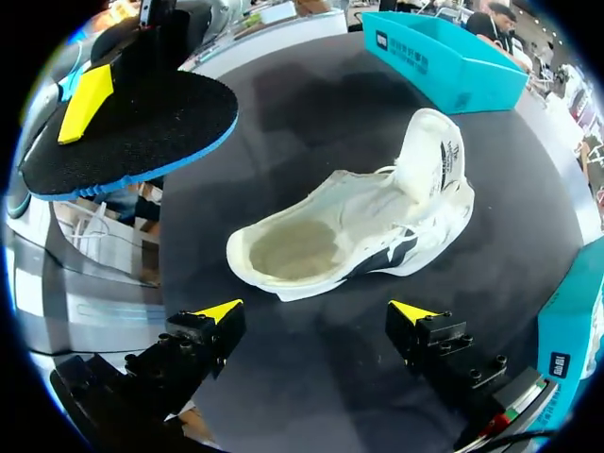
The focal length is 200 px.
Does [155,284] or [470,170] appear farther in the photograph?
[155,284]

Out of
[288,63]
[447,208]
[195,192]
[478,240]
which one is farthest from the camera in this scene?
[288,63]

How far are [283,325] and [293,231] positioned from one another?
126mm

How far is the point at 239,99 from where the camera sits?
415mm

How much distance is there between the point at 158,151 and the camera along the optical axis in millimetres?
47

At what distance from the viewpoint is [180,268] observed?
299mm

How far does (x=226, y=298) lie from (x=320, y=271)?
6.15 inches

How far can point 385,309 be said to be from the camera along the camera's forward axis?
0.22 m

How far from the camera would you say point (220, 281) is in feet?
0.90

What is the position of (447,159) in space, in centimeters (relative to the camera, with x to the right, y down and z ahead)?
(8.2, -4.5, 9.7)

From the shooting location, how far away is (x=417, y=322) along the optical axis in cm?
7.5

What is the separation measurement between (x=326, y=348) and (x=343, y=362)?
31mm

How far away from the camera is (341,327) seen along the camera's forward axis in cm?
22.5

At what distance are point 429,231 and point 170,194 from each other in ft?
1.61

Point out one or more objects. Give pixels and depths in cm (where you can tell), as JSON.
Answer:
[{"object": "shoe", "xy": [350, 231], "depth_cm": 22.3}, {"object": "insole", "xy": [131, 128]}]

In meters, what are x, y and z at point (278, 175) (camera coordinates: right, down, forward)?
(-0.059, -0.092, 0.306)

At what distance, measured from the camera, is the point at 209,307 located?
26.7 cm

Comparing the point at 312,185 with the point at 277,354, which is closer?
the point at 277,354
